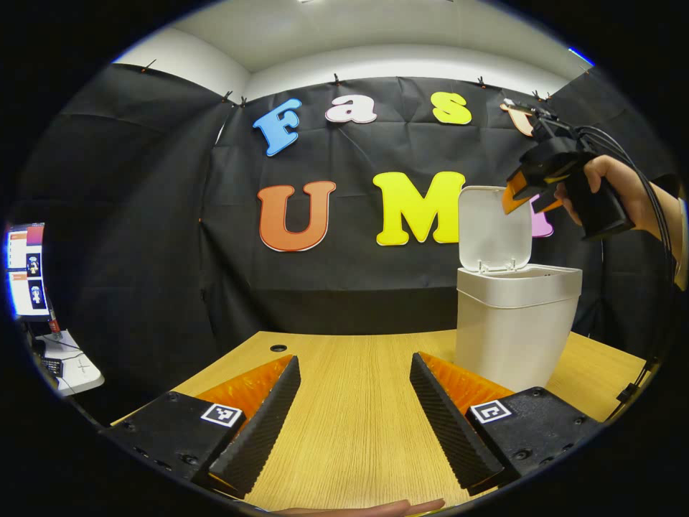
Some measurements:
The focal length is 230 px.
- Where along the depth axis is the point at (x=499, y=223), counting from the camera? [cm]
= 38.8
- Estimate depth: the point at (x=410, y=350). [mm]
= 567
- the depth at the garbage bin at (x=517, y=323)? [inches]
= 8.8
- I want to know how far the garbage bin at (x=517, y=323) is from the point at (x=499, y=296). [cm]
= 5.0
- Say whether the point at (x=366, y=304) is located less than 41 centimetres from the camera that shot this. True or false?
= false
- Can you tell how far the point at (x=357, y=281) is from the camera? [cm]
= 74.2
